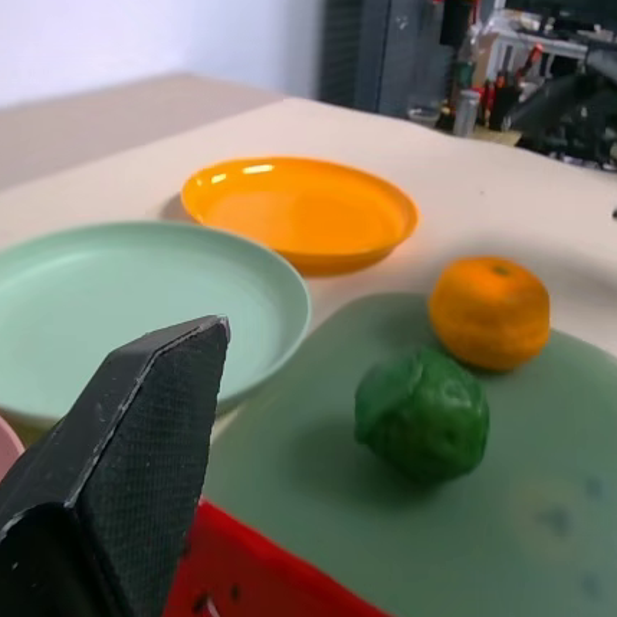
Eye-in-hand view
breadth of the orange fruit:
6.8 centimetres.
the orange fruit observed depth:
30.9 centimetres.
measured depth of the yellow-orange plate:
49.5 centimetres.
